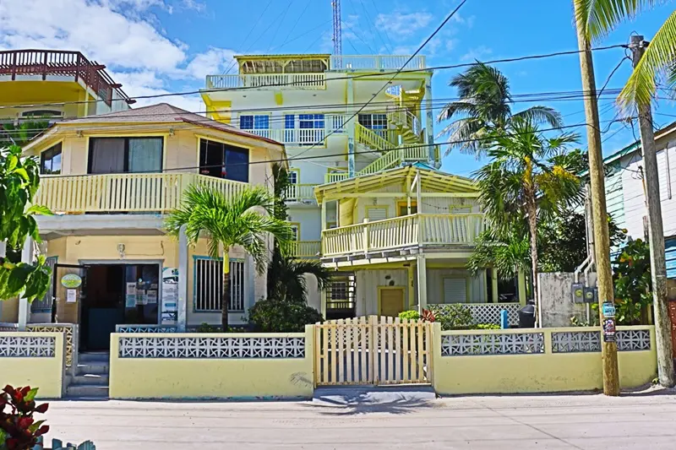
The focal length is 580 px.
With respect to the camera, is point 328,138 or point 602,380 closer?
point 602,380

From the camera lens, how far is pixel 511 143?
13.1 metres

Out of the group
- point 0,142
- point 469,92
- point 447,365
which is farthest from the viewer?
point 469,92

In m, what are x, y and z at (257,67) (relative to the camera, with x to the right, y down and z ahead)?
(-4.58, -8.96, 32.94)

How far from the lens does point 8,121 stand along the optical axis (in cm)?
2317

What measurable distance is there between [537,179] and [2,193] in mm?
11433

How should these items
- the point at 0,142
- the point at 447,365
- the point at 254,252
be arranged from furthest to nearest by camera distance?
the point at 0,142, the point at 254,252, the point at 447,365

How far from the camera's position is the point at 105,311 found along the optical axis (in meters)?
15.5

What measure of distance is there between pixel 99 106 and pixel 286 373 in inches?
759

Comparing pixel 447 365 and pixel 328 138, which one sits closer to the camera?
pixel 447 365

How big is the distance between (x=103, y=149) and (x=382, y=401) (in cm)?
1002

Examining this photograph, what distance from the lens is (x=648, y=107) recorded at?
10766 millimetres

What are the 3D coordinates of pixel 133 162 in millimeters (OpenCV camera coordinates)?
(-5367, -1638, 15211)

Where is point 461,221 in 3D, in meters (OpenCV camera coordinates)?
(3.66, -0.10, 17.19)

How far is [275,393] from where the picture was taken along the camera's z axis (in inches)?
415

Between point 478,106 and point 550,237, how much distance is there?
11.7 meters

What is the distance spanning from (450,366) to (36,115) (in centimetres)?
2105

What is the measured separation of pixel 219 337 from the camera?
35.2ft

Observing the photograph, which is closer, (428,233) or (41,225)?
(41,225)

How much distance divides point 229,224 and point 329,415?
186 inches

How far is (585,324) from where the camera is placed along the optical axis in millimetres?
11898

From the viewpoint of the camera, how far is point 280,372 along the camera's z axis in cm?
1056

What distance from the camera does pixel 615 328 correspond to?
10672mm
